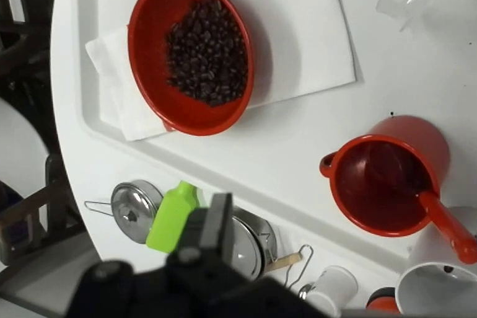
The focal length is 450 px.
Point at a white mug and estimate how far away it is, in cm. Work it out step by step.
Location: (335, 287)
Edge pixels: (318, 279), (348, 302)
Apparent span = sqrt((348 - 318)**2 + (302 - 279)**2) = 38 px
True span ~ 4.1 cm
Distance from the camera = focal length * true span / apparent span = 450 * 4.1 / 38 = 48.6 cm
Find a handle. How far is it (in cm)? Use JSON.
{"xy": [404, 0], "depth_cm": 38.6}
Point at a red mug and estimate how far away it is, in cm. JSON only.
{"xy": [385, 170], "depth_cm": 43.5}
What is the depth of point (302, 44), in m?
0.443
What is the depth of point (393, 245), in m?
0.477
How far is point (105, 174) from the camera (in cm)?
68.8
